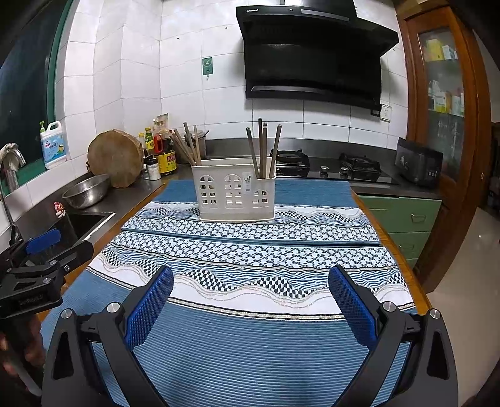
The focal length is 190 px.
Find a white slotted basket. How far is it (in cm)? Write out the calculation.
Pixel: (230, 194)
Endpoints: (196, 191), (274, 188)
Size in pixels = sqrt((274 - 196)^2 + (191 - 188)^2) = 78 px
Physical size: about 18.6 cm
Distance = focal length * physical size / size in pixels = 190 * 18.6 / 78 = 45.3 cm
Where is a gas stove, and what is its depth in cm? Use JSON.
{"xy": [292, 164], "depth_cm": 95.2}
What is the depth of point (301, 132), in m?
1.149
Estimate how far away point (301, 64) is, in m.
0.860
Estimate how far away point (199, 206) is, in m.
0.472
